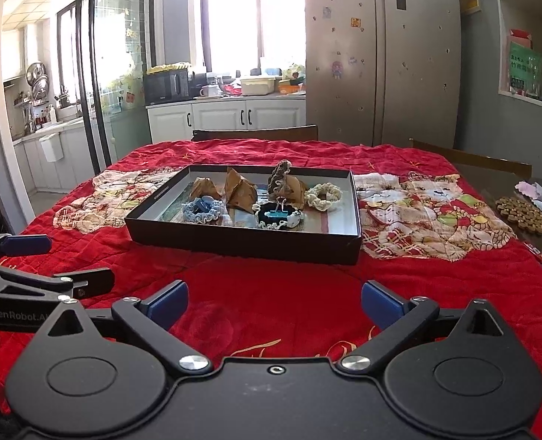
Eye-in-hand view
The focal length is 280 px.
### What's the depth to the tall steel fridge near (383, 61)?
124 cm

### Depth reading at the point at (119, 28)?
165 cm

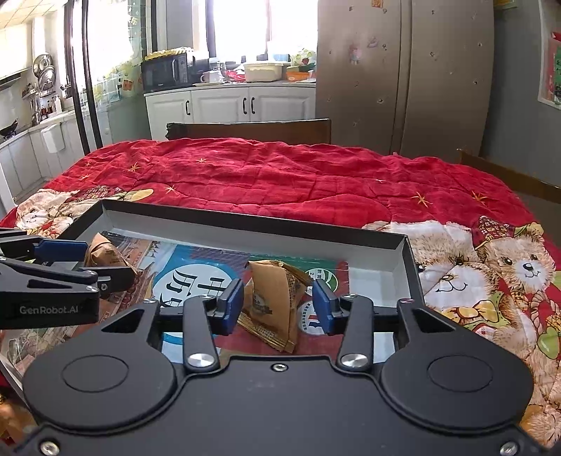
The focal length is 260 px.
### What's the depth to the tall steel fridge near (403, 77)?
99 cm

### Depth reading at the point at (394, 213)?
29 cm

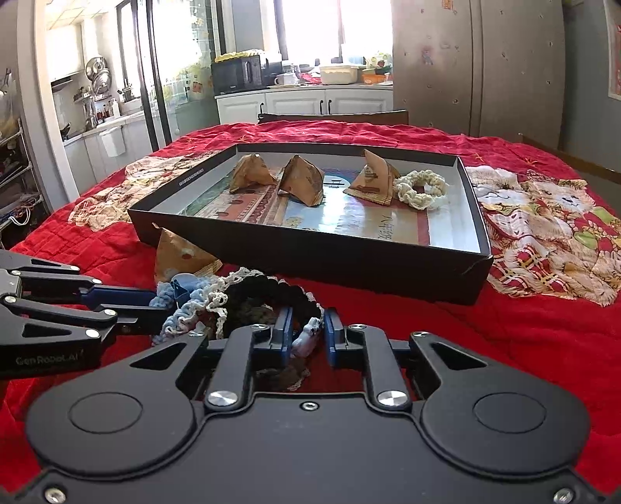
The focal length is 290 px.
### What's the depth to the black scrunchie near (264, 294)?
16 cm

### Depth reading at the point at (331, 154)?
38 cm

